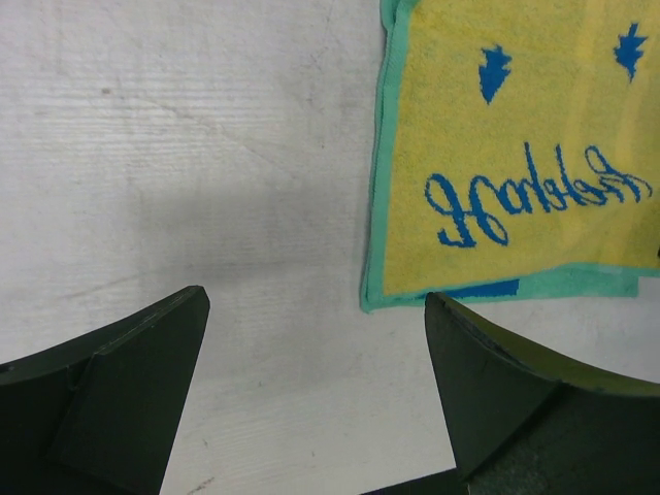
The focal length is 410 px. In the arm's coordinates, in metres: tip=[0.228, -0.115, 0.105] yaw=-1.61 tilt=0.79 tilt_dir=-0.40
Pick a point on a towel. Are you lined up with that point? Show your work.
Towel: pixel (567, 150)
Spot straight below the gripper: (268, 257)
Offset right in the picture ≈ 0.212 m
Offset up in the picture ≈ 0.068 m
Picture right, in the arm's axes = (cos(yaw), sin(yaw)) = (cos(-1.61), sin(-1.61)) = (-0.039, -0.999)
Picture up, in the arm's axes = (-sin(yaw), cos(yaw)) = (0.999, -0.039)
Move = offset right × picture right + offset up × picture up = 0.212 × (-0.039, -0.999) + 0.068 × (0.999, -0.039) = (0.060, -0.214) m
Goal = tip + move = (0.228, -0.115) + (0.060, -0.214) = (0.288, -0.329) m
Length of the move = √(0.060² + (-0.214)²) = 0.222 m
Lined up (within 0.02 m)? 0.222 ≥ 0.02, so no
